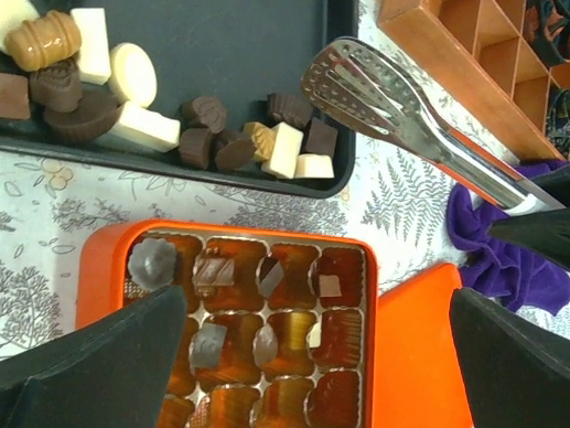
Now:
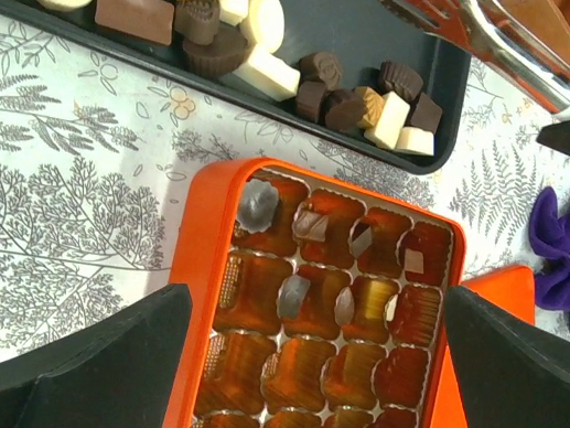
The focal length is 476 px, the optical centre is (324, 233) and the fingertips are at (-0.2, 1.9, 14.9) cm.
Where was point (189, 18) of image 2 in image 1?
[44, 88]
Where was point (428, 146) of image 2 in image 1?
[327, 169]
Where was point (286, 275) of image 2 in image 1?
[193, 331]
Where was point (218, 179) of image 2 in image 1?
[108, 246]
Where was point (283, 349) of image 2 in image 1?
[210, 399]
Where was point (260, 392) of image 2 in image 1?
out of view
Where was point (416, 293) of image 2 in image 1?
[339, 316]
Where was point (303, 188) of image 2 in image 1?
[196, 240]
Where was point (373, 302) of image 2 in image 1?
[295, 334]
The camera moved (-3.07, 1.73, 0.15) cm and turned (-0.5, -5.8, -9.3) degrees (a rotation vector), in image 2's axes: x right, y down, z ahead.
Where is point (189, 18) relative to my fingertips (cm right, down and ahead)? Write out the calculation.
Match in image 1: (44, 88)
Lens distortion: small
With the camera's turn undone = (44, 88) rotated by (0.5, 5.8, 9.3) degrees = (130, 53)
Parallax in x = 130 - 189 = -59 px
Pixels from centre = 130 - 324 = -194 px
Depth = (focal length * move right - pixels from centre * move ahead) / parallax = (476 * (-3.07) - (-194) * 0.15) / (-59) = (-1461.32 - (-29.1)) / (-59) = -1432.22 / (-59) = 24.3 cm
Right of the camera = (x - centre x) * depth / focal length = (189 - 324) * 24.3 / 476 = -6.9 cm
Down from the camera = (y - centre y) * depth / focal length = (18 - 233) * 24.3 / 476 = -11.0 cm
Offset = (right, down, depth) - fingertips = (-6.9, -11.0, 24.3) - (-0.2, 1.9, 14.9) = (-6.7, -12.9, 9.4) cm
If I closed now, would that point be between the fingertips? no
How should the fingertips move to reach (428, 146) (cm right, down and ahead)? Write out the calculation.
Match in image 1: (327, 169)
Lens distortion: small
With the camera's turn undone = (327, 169) rotated by (0.5, 5.8, 9.3) degrees = (386, 170)
Parallax in x = 386 - 428 = -42 px
Pixels from centre = 386 - 324 = 62 px
Depth = (focal length * move right - pixels from centre * move ahead) / parallax = (476 * (-3.07) - 62 * 0.15) / (-42) = (-1461.32 - 9.3) / (-42) = -1470.62 / (-42) = 35.0 cm
Right of the camera = (x - centre x) * depth / focal length = (428 - 324) * 35.0 / 476 = 7.6 cm
Down from the camera = (y - centre y) * depth / focal length = (146 - 233) * 35.0 / 476 = -6.4 cm
Offset = (right, down, depth) - fingertips = (7.6, -6.4, 35.0) - (-0.2, 1.9, 14.9) = (7.8, -8.3, 20.1) cm
If I closed now, would that point be between the fingertips? no
